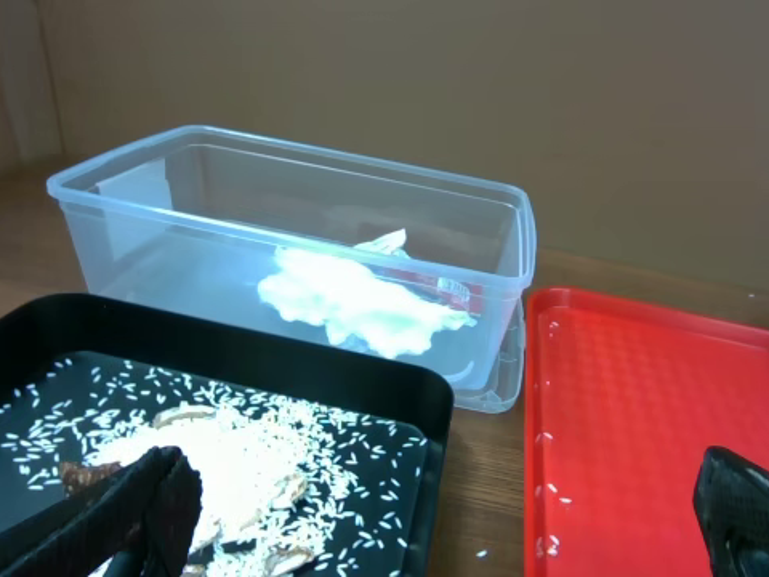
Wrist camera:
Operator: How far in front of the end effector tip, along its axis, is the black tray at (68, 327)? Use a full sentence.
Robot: The remaining forward travel before the fingers are even with the black tray at (68, 327) is 8.5 inches.
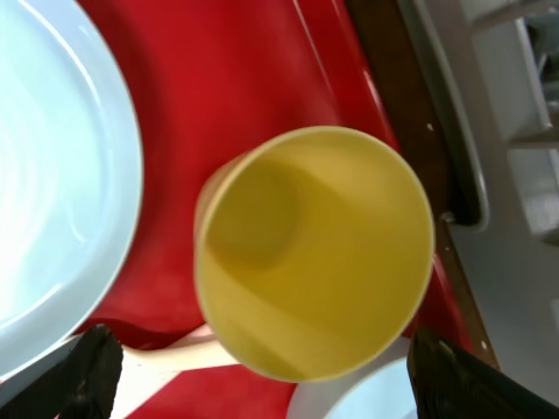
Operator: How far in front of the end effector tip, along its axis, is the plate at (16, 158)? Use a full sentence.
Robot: The remaining forward travel before the fingers are even with the plate at (16, 158) is 3.1 inches.
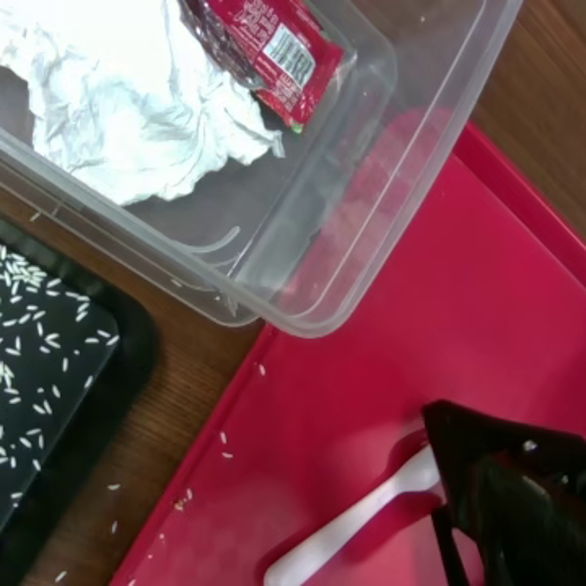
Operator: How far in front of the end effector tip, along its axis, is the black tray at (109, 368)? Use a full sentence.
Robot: The remaining forward travel before the fingers are even with the black tray at (109, 368) is 6.0 inches.
